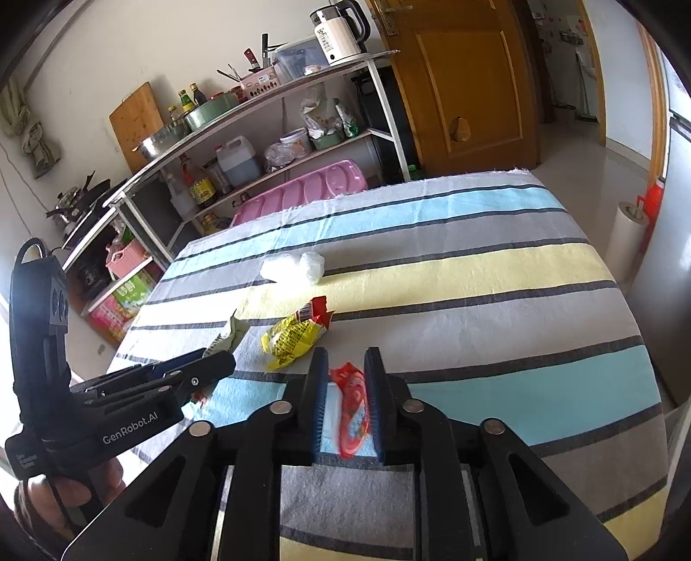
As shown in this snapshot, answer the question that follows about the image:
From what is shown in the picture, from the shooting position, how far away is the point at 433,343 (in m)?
0.157

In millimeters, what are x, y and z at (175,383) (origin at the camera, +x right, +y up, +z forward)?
(-95, -53, 122)

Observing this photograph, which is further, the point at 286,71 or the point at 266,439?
the point at 286,71

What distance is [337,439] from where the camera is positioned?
0.135 metres

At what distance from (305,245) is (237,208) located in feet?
3.498

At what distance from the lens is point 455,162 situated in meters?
1.039

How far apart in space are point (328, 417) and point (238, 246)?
0.287 m

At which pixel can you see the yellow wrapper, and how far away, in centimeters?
(293, 339), 17.3 centimeters

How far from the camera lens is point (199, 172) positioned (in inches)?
39.48

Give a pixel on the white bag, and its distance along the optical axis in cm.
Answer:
(293,268), 22.7 cm

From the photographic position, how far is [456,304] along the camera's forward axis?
170 mm

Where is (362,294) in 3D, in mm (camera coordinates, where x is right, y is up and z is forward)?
(15, -3, 208)

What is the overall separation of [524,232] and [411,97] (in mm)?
966

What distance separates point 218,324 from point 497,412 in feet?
0.815

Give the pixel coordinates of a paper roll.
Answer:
[626,241]

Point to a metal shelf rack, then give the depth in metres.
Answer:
(268,99), 0.697 metres

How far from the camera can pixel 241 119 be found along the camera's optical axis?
999 millimetres

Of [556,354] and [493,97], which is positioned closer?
[556,354]

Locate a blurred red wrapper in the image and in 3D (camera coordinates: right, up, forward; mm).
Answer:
[352,406], at (5, -63, 135)

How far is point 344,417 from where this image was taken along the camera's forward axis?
135 mm

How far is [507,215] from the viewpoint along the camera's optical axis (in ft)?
0.691

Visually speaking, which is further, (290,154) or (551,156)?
(551,156)
